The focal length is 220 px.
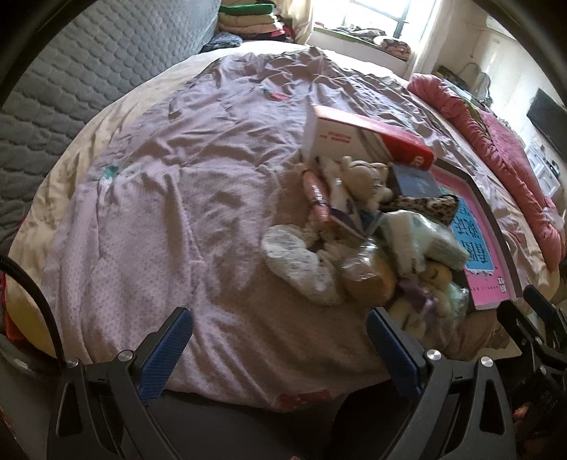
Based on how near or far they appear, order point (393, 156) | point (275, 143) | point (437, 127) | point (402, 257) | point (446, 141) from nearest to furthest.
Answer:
point (402, 257), point (393, 156), point (275, 143), point (446, 141), point (437, 127)

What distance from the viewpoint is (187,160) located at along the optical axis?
0.258 m

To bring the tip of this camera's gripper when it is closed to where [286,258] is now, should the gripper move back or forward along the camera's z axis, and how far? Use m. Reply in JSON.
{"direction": "forward", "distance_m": 0.038}

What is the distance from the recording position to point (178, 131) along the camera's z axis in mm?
275

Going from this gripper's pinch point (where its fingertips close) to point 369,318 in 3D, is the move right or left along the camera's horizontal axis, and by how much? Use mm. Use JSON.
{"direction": "right", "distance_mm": 48}

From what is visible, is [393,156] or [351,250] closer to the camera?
[351,250]

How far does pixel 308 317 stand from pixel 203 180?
18.0 cm

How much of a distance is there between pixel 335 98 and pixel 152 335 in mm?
582

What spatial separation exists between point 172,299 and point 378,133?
285 mm

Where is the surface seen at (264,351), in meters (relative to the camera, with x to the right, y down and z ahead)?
(-0.013, 0.083, 0.159)

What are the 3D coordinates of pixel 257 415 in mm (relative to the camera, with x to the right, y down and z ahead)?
(-21, 148, 149)

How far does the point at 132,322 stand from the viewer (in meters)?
0.143

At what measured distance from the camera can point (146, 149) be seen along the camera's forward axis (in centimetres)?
24.2

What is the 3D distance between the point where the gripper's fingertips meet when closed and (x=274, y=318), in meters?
0.045

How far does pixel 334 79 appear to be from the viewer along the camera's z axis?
514 mm

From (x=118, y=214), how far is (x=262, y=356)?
20.1cm

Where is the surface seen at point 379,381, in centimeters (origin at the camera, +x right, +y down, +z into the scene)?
(10.5, 14.4, 18.4)

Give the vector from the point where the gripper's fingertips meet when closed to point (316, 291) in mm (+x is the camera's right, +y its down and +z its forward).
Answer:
(27, -2, 32)

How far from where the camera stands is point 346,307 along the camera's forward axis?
17.9 centimetres

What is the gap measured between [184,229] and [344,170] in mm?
166

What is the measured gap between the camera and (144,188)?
0.677 feet

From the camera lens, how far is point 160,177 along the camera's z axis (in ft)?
0.714

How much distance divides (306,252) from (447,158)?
55.0 cm

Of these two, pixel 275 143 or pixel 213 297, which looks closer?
pixel 213 297

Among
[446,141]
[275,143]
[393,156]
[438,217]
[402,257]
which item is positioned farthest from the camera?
[446,141]

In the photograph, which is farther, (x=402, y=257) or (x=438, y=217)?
(x=438, y=217)

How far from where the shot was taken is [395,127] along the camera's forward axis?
0.823 ft
